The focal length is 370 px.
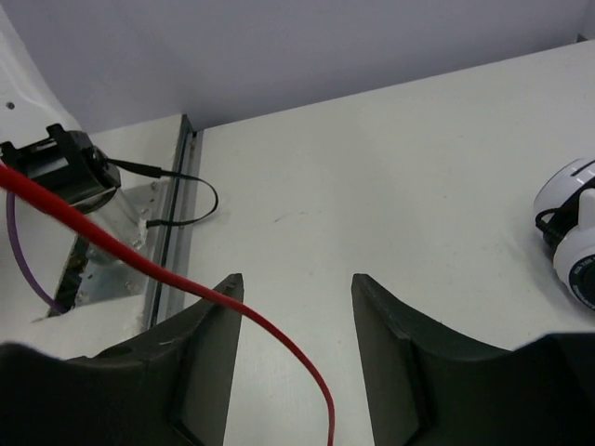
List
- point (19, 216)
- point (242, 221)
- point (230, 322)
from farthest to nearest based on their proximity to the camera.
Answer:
point (19, 216)
point (242, 221)
point (230, 322)

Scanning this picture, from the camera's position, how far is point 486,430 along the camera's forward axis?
0.05 metres

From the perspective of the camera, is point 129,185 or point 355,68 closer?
point 129,185

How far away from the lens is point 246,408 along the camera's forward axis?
319 millimetres

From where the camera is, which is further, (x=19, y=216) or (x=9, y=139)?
(x=19, y=216)

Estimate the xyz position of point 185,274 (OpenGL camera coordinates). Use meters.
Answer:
(-0.139, -0.058, -0.435)

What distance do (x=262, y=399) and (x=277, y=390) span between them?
0.049ft

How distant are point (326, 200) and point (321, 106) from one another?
232 mm

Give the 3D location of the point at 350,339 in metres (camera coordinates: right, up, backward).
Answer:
(0.046, -0.107, -0.344)

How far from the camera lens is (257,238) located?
0.45 m

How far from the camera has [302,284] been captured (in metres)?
0.40

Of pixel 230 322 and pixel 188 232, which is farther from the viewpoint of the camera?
pixel 188 232

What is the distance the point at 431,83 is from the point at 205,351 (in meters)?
0.64

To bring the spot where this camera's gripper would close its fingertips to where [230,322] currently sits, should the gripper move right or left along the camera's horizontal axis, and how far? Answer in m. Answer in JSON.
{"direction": "left", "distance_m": 0.022}

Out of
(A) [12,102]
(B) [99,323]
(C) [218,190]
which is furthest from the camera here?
(C) [218,190]

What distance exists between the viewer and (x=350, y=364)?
32.9cm

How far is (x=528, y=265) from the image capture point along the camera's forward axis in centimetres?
36.2

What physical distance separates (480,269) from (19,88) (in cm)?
47.0

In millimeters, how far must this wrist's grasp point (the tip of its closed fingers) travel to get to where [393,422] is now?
72

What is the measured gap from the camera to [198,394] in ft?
0.27

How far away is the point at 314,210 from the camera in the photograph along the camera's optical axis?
0.47 meters

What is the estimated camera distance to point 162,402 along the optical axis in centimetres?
6.1

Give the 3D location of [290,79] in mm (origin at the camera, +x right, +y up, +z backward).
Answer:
(-21, 261, -650)

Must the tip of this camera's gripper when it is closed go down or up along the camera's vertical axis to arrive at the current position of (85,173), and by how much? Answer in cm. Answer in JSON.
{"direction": "up", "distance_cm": 7.5}

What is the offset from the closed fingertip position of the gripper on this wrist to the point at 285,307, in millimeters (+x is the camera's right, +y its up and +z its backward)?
(-15, -61, -232)

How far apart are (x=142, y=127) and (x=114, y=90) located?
0.245 ft

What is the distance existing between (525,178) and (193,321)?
0.46 meters
